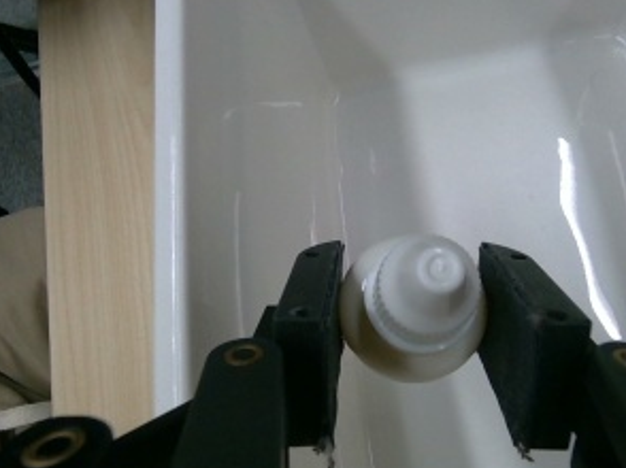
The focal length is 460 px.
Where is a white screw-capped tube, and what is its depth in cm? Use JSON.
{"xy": [414, 303], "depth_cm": 8.3}
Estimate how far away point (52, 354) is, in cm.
23.9
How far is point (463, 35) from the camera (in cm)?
21.4
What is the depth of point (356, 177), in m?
0.229
